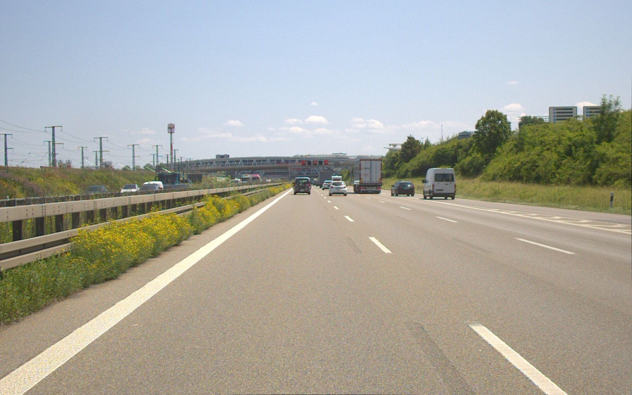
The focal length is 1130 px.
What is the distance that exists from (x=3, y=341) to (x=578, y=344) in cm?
524

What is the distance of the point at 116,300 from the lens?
13.7 metres

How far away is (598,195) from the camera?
226 feet

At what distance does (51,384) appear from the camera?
8101 millimetres

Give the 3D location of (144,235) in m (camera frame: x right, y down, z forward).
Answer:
(-2.90, 0.72, 19.25)

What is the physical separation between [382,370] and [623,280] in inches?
350

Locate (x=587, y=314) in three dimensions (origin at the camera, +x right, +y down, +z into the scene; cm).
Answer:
(303, 133, 1250)

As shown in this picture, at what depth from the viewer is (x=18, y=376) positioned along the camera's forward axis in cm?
844

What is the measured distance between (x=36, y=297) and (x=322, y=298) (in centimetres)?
349

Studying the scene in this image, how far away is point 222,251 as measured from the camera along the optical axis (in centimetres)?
2263

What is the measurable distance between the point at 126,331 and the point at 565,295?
6187mm

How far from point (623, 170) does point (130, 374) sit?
7141cm

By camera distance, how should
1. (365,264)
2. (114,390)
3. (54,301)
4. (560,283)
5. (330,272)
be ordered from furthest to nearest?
1. (365,264)
2. (330,272)
3. (560,283)
4. (54,301)
5. (114,390)

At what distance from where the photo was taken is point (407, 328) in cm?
1135

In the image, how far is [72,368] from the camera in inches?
348

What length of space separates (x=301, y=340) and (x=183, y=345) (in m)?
1.11

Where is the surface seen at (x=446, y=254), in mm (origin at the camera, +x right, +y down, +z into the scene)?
(2590, 1190, 22028)

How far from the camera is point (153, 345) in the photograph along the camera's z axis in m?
10.0

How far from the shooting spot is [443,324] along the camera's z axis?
1158cm

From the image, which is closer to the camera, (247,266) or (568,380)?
(568,380)

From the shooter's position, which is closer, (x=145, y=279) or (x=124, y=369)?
(x=124, y=369)

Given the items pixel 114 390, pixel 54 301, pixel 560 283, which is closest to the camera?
pixel 114 390

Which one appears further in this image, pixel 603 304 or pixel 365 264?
pixel 365 264
